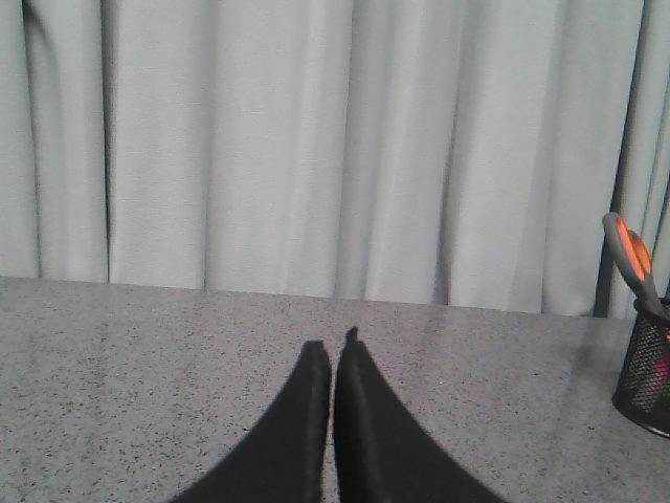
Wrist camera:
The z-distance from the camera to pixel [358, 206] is 0.64 metres.
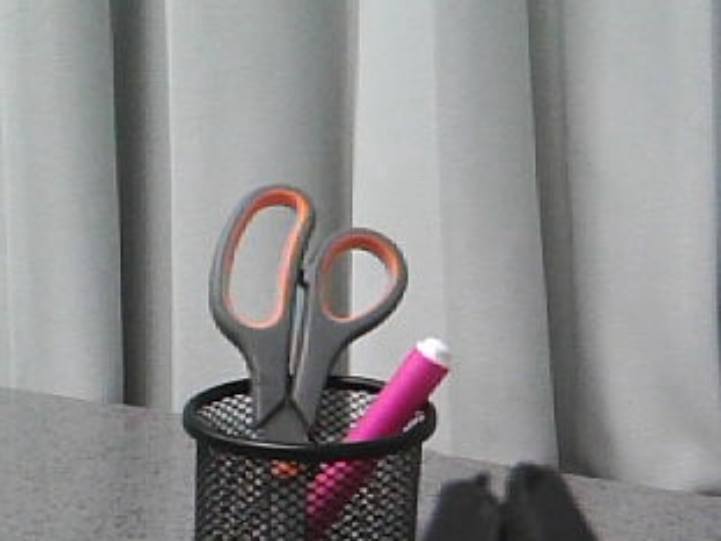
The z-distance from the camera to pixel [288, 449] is 0.38 metres.
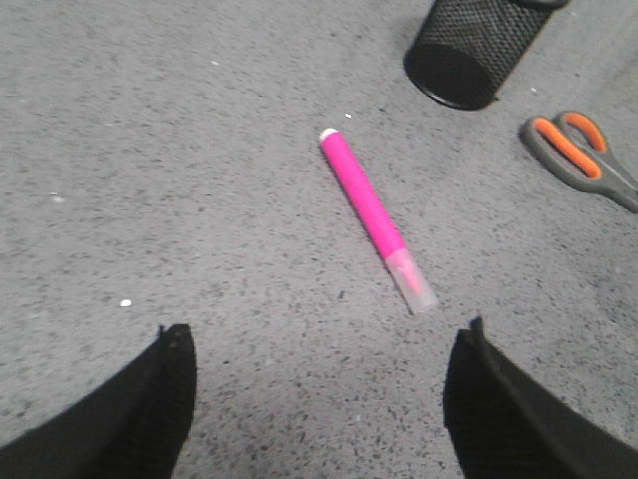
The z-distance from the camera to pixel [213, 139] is 0.32 metres.
